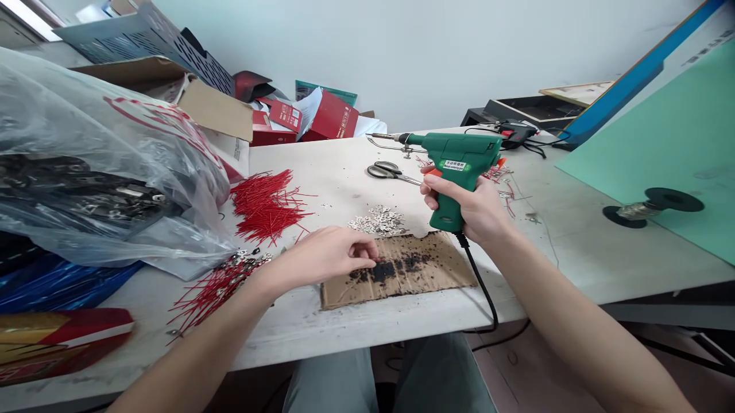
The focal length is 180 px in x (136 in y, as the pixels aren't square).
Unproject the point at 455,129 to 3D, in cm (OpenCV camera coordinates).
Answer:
(25.8, -30.2, 53.4)

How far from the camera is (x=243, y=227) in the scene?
328 mm

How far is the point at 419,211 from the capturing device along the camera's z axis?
1.116 feet

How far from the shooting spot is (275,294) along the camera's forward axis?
0.568ft

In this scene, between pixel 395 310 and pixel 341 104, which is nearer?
pixel 395 310

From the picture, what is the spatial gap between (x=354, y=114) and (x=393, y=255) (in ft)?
3.52

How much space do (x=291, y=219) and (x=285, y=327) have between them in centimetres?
20.3

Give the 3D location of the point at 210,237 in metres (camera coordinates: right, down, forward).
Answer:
(-0.214, 0.054, 0.252)

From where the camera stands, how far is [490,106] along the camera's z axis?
854 mm

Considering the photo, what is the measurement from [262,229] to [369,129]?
3.213 ft

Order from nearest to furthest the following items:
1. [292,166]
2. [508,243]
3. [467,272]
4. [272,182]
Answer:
1. [508,243]
2. [467,272]
3. [272,182]
4. [292,166]

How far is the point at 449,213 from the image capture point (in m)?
0.23

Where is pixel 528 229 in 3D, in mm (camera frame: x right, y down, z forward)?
(279, 49, 316)

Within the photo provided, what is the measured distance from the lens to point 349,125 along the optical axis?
97.9cm

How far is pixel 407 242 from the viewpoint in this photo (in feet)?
0.96

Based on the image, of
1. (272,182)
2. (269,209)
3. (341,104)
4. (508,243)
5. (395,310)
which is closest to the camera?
(508,243)

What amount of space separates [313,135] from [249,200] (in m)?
0.68

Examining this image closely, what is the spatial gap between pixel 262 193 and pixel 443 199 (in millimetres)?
339

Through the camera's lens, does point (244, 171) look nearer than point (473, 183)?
No

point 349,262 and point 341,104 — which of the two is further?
point 341,104

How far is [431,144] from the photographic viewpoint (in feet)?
0.76

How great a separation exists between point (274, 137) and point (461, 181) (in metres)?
0.90

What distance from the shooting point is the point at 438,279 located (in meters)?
0.25
